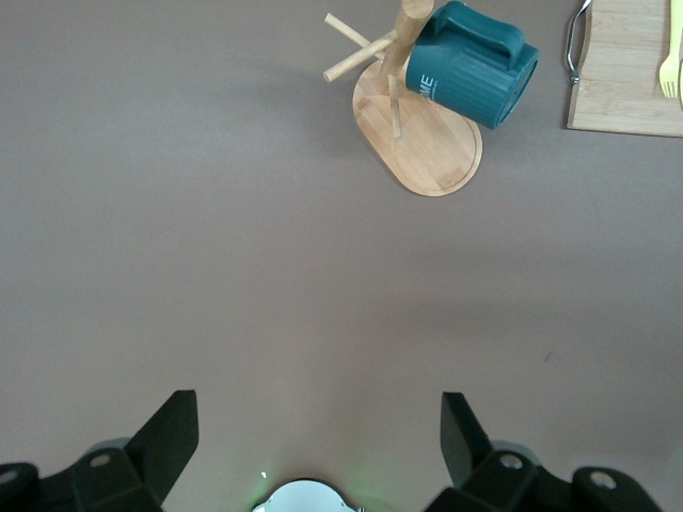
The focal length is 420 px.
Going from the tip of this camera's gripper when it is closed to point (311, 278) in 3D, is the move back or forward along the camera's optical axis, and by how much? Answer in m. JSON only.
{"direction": "forward", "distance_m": 0.489}

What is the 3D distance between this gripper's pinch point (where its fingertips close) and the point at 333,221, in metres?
0.488

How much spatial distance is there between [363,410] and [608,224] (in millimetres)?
492

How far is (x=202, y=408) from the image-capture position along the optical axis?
0.693 meters

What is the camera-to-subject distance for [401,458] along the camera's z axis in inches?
27.96

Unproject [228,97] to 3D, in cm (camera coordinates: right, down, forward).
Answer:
(-17.0, -23.9, 60.4)

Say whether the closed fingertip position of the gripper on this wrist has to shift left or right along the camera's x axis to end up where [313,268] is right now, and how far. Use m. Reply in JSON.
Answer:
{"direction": "left", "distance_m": 0.039}

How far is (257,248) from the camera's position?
644mm

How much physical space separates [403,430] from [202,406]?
34.3 cm

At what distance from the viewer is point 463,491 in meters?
0.090

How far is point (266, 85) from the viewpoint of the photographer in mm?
601

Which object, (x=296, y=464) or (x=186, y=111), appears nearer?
(x=186, y=111)

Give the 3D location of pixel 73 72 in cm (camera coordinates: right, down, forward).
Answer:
(-39.6, -27.5, 59.7)

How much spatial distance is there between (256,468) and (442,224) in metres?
0.521

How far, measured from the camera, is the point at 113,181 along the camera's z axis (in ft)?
2.052

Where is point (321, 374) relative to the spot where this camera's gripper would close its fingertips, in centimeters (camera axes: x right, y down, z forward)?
(-2.8, 12.7, 51.8)

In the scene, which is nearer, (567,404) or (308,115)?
(308,115)

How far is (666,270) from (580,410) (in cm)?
26.6

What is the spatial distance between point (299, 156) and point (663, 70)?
0.529 metres

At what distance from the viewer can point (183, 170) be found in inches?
24.50

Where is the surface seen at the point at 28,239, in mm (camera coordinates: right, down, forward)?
(-495, -33, 640)

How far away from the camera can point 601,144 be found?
0.617 meters

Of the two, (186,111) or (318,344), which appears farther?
(318,344)

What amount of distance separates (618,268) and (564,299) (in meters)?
0.097

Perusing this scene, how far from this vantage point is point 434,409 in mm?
694
